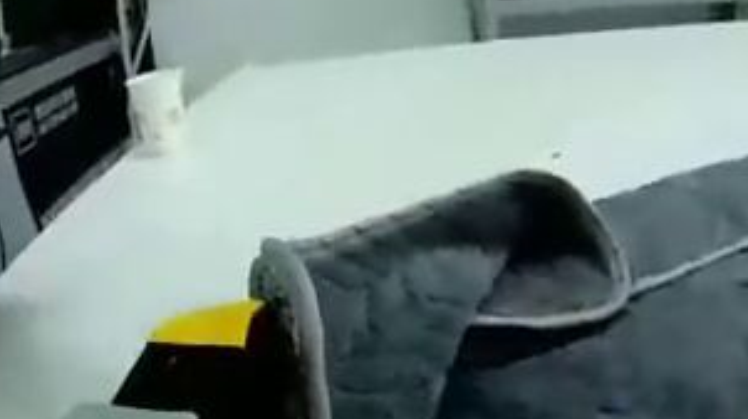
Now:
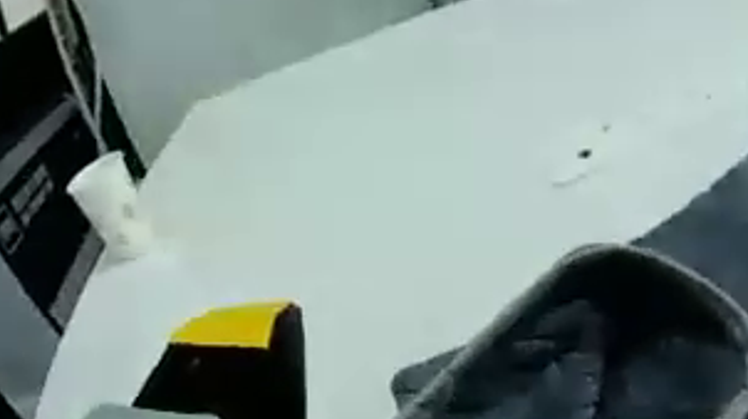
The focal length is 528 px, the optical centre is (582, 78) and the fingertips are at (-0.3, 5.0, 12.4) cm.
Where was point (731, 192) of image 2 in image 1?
[653, 192]
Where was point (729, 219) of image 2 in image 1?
[643, 207]
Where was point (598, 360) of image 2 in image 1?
[506, 249]
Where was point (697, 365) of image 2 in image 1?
[573, 277]
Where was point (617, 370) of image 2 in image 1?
[517, 264]
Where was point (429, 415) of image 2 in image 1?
[360, 240]
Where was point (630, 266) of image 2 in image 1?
[549, 191]
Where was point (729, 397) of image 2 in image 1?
[592, 302]
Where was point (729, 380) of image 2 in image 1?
[596, 291]
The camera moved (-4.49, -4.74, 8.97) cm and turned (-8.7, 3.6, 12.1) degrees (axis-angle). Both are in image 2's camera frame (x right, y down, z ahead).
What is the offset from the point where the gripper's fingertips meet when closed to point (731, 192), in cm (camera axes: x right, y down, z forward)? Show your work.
In image 1: (653, 192)
Lens distortion: small
Without the rotation = (653, 192) rotated by (8.7, -3.6, -12.1) degrees = (632, 97)
Shift in x = 632 - 731 = -99 px
Pixels from centre = 632 - 582 = 50 px
Depth = (focal length * move right - pixels from centre * move ahead) / shift = (528 * (-4.49) - 50 * 8.97) / (-99) = (-2370.72 - 448.5) / (-99) = -2819.22 / (-99) = 28.5 cm
Right of the camera ~ 8.4 cm
Down from the camera ~ 6.4 cm
Offset = (right, down, depth) - fingertips = (8.4, 6.4, 28.5) - (-0.3, 5.0, 12.4) = (8.7, 1.4, 16.1) cm
If I closed now, would that point be between the fingertips? no
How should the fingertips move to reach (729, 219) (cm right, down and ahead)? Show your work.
In image 1: (643, 207)
Lens distortion: small
Without the rotation = (643, 207) rotated by (8.7, -3.6, -12.1) degrees = (625, 113)
Shift in y = 113 - 219 = -106 px
Pixels from centre = 113 - 78 = 35 px
Depth = (focal length * move down - pixels from centre * move ahead) / shift = (528 * (-4.74) - 35 * 8.97) / (-106) = (-2502.72 - 313.95) / (-106) = -2816.67 / (-106) = 26.6 cm
Right of the camera ~ 7.8 cm
Down from the camera ~ 7.5 cm
Offset = (right, down, depth) - fingertips = (7.8, 7.5, 26.6) - (-0.3, 5.0, 12.4) = (8.1, 2.5, 14.2) cm
If I closed now, would that point be between the fingertips? no
